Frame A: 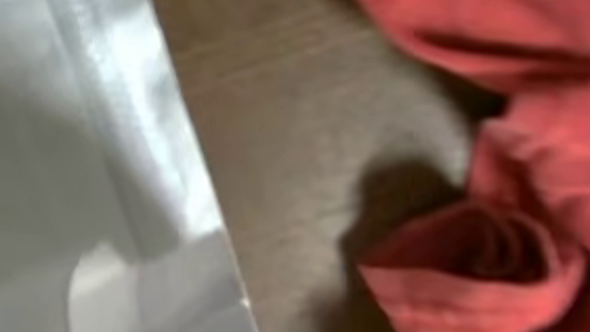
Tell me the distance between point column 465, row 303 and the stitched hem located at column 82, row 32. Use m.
0.121 metres
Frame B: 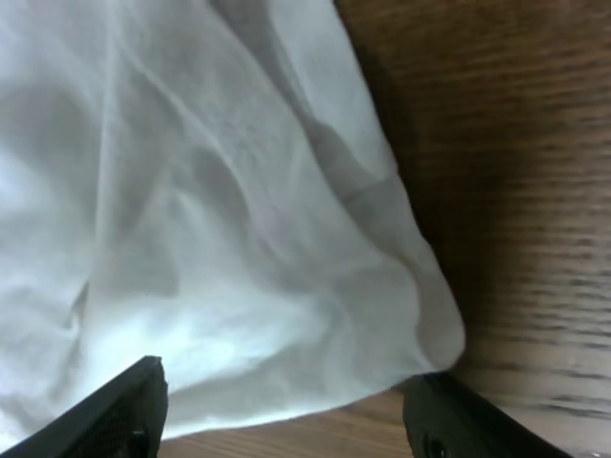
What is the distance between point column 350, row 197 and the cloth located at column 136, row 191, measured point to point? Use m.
About 0.060 metres.
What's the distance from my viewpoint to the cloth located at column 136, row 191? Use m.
0.111 metres from the camera.
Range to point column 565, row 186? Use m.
0.076 metres or so.
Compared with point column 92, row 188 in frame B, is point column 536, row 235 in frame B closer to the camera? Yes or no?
Yes.
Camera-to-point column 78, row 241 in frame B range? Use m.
Maybe 0.130 metres.
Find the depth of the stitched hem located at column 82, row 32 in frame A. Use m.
0.171 metres.
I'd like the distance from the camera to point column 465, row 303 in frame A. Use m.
Maybe 0.188 metres.
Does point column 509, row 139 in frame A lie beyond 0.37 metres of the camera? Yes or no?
No.
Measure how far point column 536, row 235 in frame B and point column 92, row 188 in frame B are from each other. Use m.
Around 0.116 metres.
